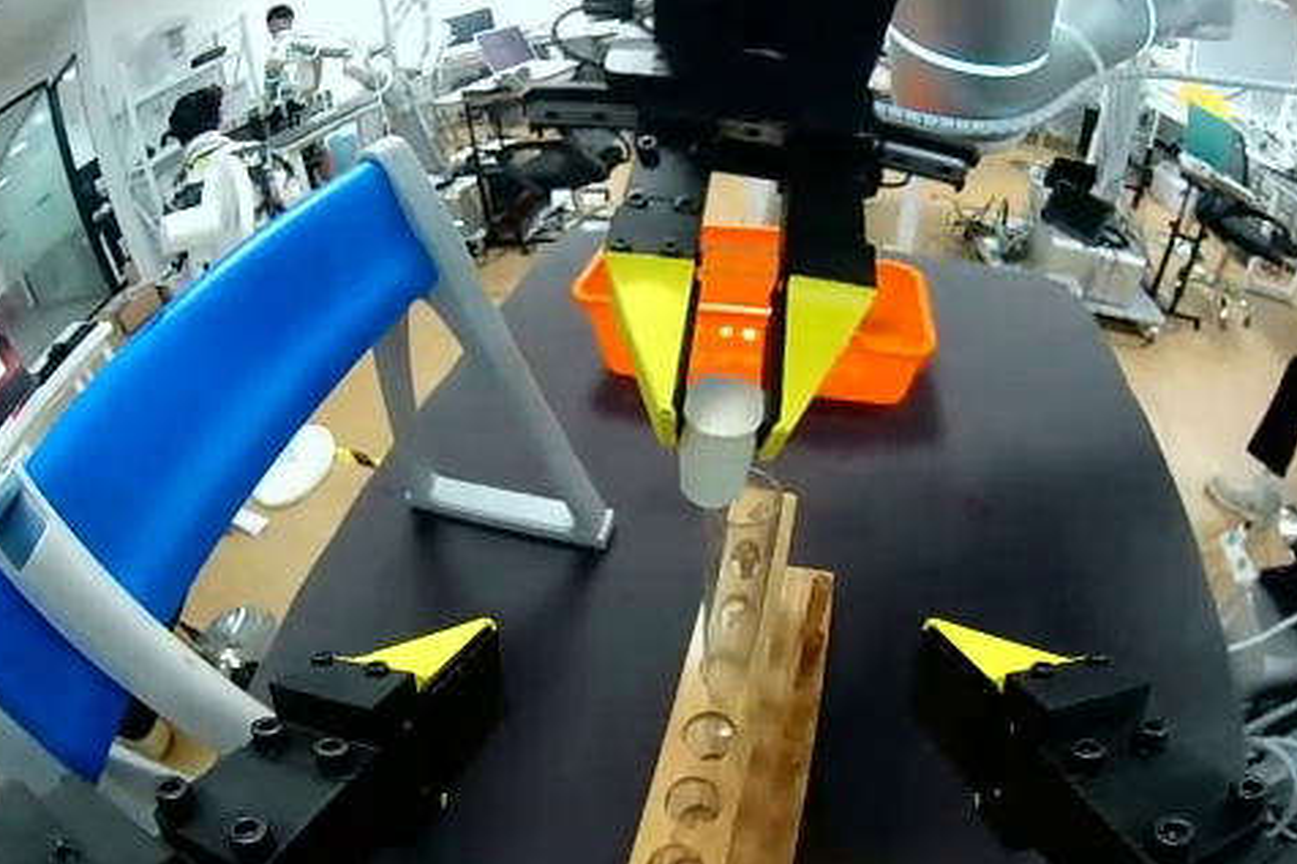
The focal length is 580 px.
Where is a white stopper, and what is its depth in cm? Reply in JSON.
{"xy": [723, 404], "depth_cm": 12.7}
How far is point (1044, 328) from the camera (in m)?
0.57
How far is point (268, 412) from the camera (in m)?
0.16
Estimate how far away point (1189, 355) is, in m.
1.81
